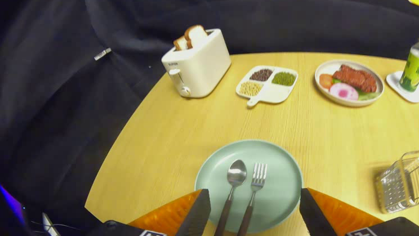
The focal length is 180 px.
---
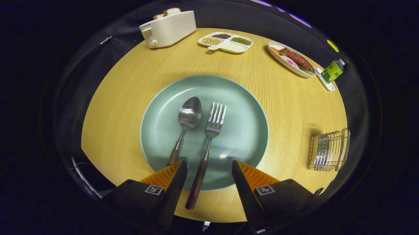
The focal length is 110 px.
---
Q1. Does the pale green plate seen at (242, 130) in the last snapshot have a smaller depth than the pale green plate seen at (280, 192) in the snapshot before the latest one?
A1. Yes

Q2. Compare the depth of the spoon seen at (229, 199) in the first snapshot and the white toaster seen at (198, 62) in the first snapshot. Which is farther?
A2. The white toaster

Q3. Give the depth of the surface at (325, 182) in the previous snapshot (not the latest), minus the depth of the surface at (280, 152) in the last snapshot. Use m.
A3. 0.098 m

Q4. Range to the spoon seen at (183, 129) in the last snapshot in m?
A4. 0.167 m

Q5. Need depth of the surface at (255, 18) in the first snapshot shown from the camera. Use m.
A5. 0.568 m

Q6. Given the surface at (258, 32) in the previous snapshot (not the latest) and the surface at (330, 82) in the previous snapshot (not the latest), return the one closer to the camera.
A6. The surface at (330, 82) in the previous snapshot (not the latest)

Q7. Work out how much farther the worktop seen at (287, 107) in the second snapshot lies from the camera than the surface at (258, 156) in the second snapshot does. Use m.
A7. 0.044 m

